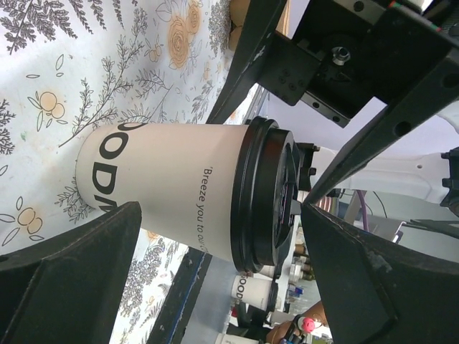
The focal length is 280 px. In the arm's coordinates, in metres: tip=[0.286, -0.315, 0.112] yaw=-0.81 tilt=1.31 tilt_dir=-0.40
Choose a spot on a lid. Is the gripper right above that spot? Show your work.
Lid: at (265, 186)
Spot straight below the gripper: (101, 187)
Offset right in the image ≈ -0.008 m (measured parallel to the ground, though from here the point appears right of the landing spot)
Offset up in the image ≈ 0.021 m
Image right, in the arm's axes = (cos(yaw), sin(yaw)) = (cos(-0.81), sin(-0.81)) = (0.689, -0.724)
Image up, in the arm's axes = (-sin(yaw), cos(yaw)) = (0.724, 0.689)
Move = offset right × image right + offset up × image up = -0.008 × (0.689, -0.724) + 0.021 × (0.724, 0.689) = (0.010, 0.020) m
Target = tip + move = (0.286, -0.315) + (0.010, 0.020) = (0.296, -0.295) m
Distance to move = √(0.010² + 0.020²) = 0.022 m
Lined up (within 0.02 m)? 0.022 ≥ 0.02, so no
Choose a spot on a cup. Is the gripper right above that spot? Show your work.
Cup: at (214, 186)
Spot straight below the gripper: (101, 187)
Offset right in the image ≈ -0.009 m (measured parallel to the ground, though from here the point appears right of the landing spot)
Offset up in the image ≈ 0.018 m
Image right, in the arm's axes = (cos(yaw), sin(yaw)) = (cos(-0.81), sin(-0.81)) = (0.689, -0.724)
Image up, in the arm's axes = (-sin(yaw), cos(yaw)) = (0.724, 0.689)
Move = offset right × image right + offset up × image up = -0.009 × (0.689, -0.724) + 0.018 × (0.724, 0.689) = (0.007, 0.019) m
Target = tip + move = (0.286, -0.315) + (0.007, 0.019) = (0.293, -0.296) m
Distance to move = √(0.007² + 0.019²) = 0.02025 m
Lined up (within 0.02 m)? 0.02025 ≥ 0.02, so no
